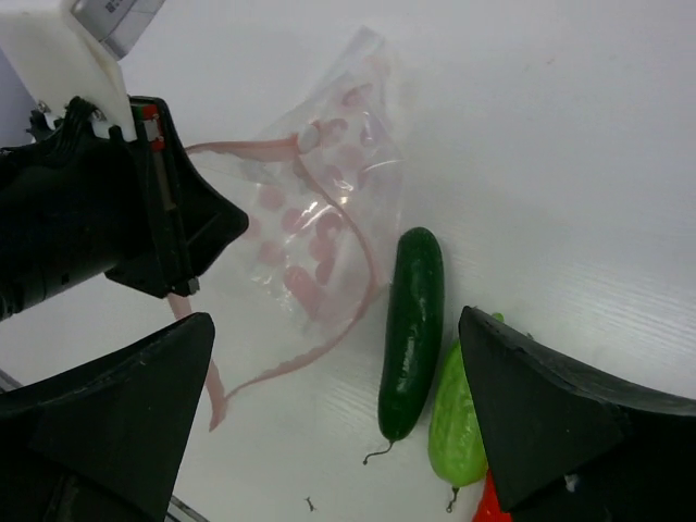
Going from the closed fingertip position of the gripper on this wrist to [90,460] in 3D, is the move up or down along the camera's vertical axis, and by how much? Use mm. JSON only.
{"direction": "down", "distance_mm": 17}

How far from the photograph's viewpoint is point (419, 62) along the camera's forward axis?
1.297 ft

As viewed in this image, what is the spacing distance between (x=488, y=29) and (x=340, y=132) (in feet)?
0.519

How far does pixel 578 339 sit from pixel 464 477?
13.2cm

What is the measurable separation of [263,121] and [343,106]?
9.0 centimetres

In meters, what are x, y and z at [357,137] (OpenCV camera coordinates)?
(0.007, -0.120, 0.409)

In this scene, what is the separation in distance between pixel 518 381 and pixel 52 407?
3.64 inches

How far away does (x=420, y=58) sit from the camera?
0.395 m

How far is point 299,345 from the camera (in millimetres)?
405

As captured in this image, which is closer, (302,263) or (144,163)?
(144,163)

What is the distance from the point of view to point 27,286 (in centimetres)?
16.1

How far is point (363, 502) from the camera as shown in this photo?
0.365m

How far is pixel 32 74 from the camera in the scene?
17.3 centimetres

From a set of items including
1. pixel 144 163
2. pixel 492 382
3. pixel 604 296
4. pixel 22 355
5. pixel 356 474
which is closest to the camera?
pixel 492 382

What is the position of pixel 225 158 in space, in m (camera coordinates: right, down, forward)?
(-0.134, -0.114, 0.463)

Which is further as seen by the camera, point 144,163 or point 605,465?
point 144,163

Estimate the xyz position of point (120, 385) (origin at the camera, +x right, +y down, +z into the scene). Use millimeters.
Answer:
(-48, 25, 89)

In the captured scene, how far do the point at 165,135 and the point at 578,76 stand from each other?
321mm

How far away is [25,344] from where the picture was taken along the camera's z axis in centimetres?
54.6

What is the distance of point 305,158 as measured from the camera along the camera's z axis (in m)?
0.427

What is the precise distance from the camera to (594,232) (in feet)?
1.068

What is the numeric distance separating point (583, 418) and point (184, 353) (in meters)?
0.101

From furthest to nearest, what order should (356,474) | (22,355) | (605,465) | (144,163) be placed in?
1. (22,355)
2. (356,474)
3. (144,163)
4. (605,465)

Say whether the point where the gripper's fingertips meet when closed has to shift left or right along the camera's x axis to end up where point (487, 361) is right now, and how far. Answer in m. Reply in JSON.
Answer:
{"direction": "right", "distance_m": 0.044}

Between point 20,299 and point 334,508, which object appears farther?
point 334,508

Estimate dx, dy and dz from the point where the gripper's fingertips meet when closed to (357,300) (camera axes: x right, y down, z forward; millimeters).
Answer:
(12, 14, 240)

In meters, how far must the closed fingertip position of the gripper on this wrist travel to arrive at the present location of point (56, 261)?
0.114
